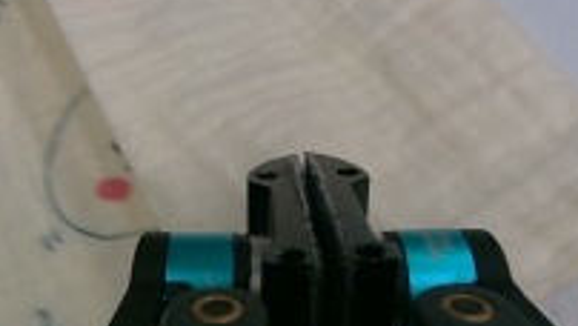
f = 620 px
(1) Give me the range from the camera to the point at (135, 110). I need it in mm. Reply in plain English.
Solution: Close to 157 millimetres.
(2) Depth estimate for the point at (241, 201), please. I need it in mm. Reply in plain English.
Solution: It's about 136 millimetres away.
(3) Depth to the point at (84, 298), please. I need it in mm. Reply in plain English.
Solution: 133 millimetres or so.
